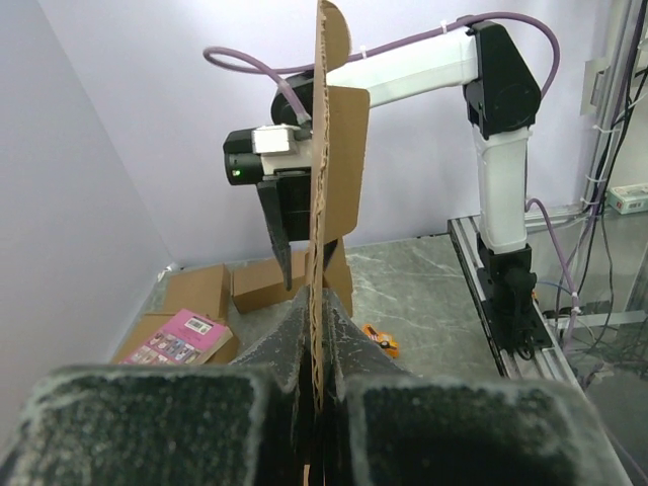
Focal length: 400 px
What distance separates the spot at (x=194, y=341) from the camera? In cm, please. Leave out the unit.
63.9
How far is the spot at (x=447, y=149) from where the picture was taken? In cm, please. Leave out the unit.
83.8
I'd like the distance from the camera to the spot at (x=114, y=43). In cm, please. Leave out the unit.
74.3
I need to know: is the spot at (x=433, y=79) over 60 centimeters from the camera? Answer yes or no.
No
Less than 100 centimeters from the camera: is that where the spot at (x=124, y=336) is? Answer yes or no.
Yes
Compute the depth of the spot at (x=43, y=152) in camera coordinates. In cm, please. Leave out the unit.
68.9
